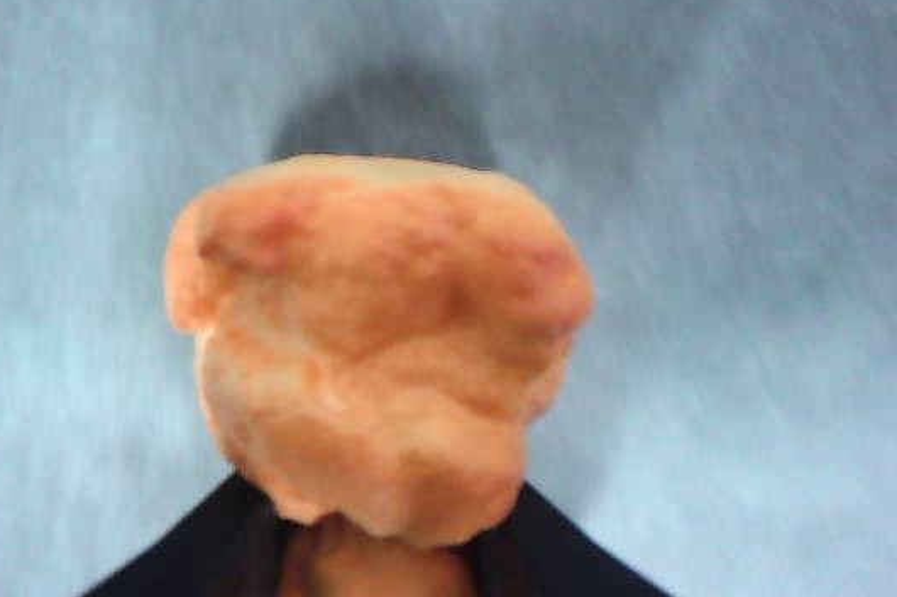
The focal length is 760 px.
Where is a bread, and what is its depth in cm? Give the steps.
Pixel: (383, 308)
Edge pixels: (165, 302), (561, 379)
Size in pixels = sqrt((561 - 165)**2 + (379 - 302)**2) = 403 px
True size ~ 4.8 cm
Depth = focal length * true size / size in pixels = 760 * 4.8 / 403 = 9.1 cm
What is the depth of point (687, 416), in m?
0.137
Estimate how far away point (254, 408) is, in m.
0.084
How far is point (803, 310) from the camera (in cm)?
12.9
